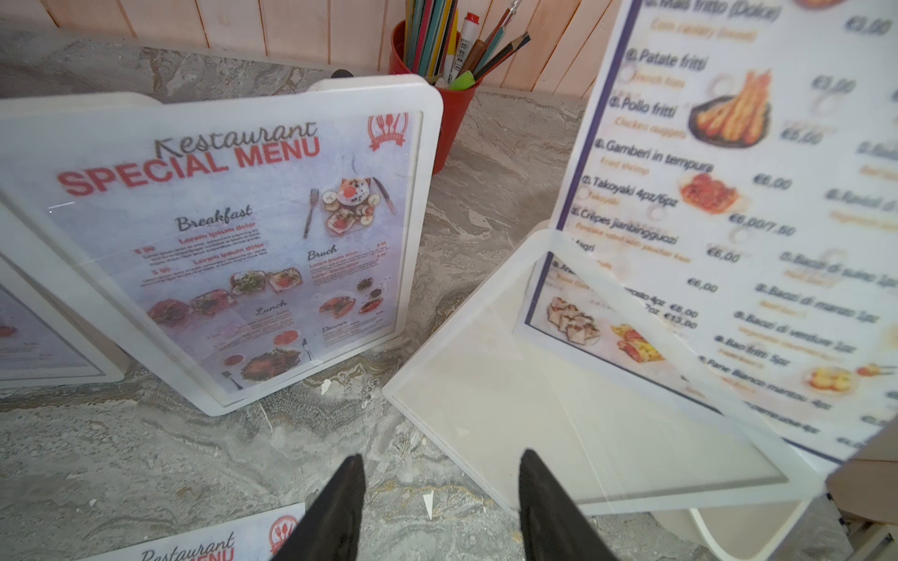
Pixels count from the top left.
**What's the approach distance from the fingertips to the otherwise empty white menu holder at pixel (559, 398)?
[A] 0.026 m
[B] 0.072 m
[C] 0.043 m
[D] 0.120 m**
[B] 0.072 m

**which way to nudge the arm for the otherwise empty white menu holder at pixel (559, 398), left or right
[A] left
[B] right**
[B] right

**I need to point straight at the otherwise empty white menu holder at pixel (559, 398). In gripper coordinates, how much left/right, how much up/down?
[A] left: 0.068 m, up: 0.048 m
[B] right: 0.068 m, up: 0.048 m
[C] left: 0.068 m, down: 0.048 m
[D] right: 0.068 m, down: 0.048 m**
[D] right: 0.068 m, down: 0.048 m

